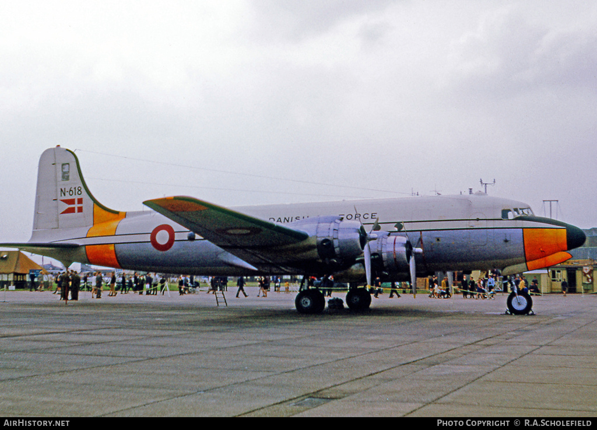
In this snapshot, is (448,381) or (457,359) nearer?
(448,381)

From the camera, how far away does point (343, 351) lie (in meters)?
9.41

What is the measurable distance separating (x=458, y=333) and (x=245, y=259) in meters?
8.87

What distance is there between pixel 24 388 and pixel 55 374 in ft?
2.99

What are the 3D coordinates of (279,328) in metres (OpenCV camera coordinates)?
(-0.47, 2.83, 13.47)

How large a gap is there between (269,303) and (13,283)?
42933 millimetres

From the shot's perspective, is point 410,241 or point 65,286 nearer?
point 410,241

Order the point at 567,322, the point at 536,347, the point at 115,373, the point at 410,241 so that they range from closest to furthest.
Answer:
the point at 115,373 < the point at 536,347 < the point at 567,322 < the point at 410,241

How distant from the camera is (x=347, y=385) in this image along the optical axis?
644 centimetres

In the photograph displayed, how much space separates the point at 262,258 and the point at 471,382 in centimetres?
1244

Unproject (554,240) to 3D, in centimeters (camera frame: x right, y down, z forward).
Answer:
(854, 85, 1795)

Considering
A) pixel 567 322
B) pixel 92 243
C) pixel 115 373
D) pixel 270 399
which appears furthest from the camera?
pixel 92 243

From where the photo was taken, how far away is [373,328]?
44.2ft

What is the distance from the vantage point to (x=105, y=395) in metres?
5.89

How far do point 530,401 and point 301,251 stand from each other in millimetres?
11863

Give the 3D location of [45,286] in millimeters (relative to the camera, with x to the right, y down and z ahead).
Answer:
(-25792, 7318, 55000)

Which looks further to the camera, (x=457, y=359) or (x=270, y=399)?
(x=457, y=359)

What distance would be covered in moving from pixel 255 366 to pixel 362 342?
3.43m

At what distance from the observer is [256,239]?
55.1ft

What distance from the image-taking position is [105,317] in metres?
17.2

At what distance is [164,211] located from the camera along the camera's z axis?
1534 centimetres

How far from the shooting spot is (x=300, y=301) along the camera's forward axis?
1848 centimetres

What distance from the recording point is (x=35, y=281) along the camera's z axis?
59562 millimetres
